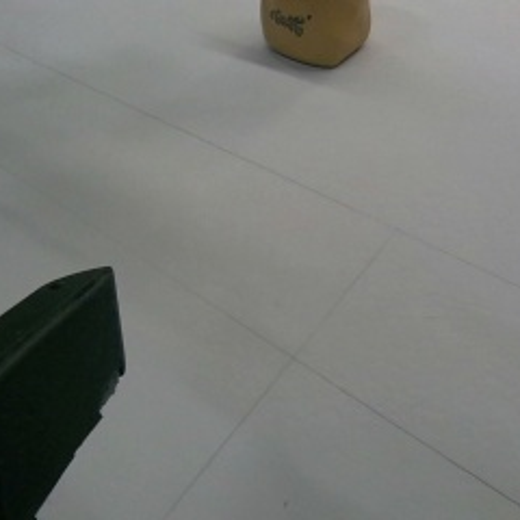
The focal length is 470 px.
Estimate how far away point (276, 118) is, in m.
0.323
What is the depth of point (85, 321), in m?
0.076
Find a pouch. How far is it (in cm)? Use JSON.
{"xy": [315, 31], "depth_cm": 33.4}
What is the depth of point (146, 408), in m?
0.203
